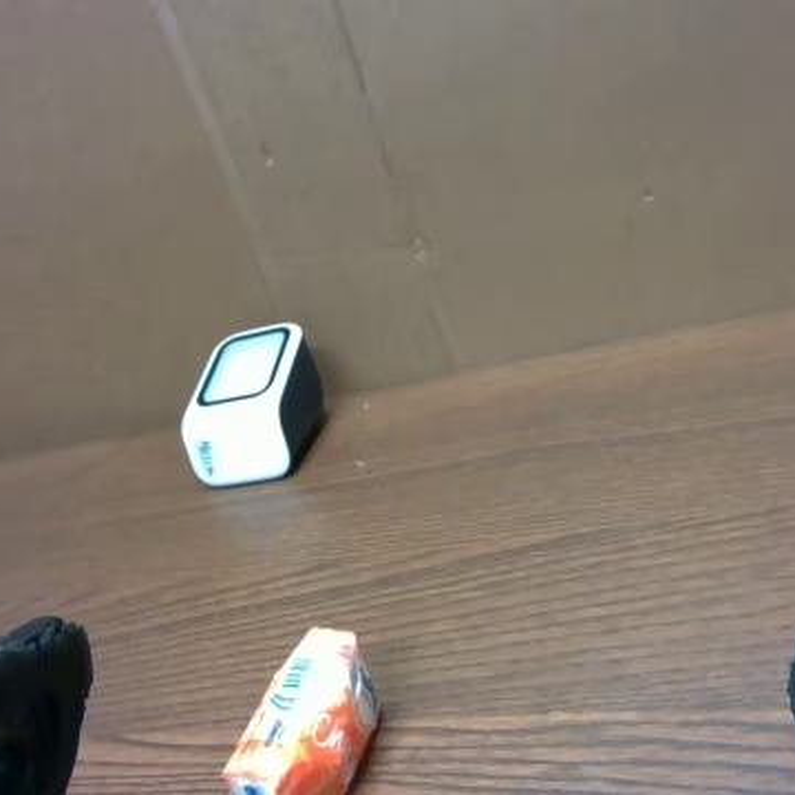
If someone viewed this photo upside down, would the orange packet located at 310,729 look higher than the white barcode scanner to them?
yes
With focus locked on the white barcode scanner, does the orange packet located at 310,729 sit in front of the focus or behind the focus?
in front of the focus
After a quarter turn clockwise of the image, which of the orange packet located at 310,729 or the white barcode scanner lies closer to the right edge?
the white barcode scanner
